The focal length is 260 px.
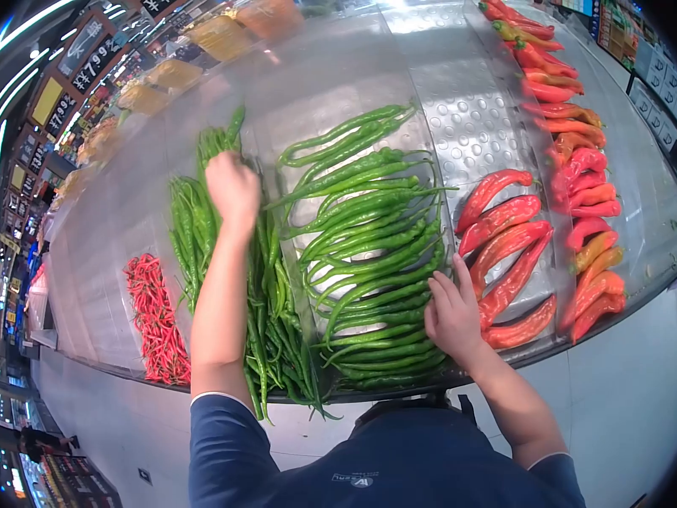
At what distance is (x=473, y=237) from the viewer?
1.388 ft

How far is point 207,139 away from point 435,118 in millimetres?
498

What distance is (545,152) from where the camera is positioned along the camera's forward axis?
349 millimetres

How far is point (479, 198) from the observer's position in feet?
1.344

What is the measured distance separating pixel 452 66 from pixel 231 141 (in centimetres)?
50.1

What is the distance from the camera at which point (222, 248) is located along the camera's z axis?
34.8cm

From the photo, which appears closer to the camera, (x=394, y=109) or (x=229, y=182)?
(x=229, y=182)

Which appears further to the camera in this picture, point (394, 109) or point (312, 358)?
point (312, 358)

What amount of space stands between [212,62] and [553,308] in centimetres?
102.4

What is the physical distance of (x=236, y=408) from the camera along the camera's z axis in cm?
24.9

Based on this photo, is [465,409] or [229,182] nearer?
[229,182]

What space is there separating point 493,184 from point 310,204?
0.355 m

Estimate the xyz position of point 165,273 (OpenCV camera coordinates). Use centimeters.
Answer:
(-48.2, 5.2, 60.7)

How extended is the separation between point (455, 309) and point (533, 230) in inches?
9.41

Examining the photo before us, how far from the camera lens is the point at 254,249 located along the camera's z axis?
0.505 meters

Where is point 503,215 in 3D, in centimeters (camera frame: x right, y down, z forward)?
(31.0, -7.3, 41.3)

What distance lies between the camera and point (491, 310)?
15.93 inches

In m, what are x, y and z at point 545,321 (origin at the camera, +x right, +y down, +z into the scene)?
(0.427, 0.135, 0.391)

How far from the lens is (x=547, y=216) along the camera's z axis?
0.412m

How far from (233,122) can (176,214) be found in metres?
0.268

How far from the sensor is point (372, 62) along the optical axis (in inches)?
16.80
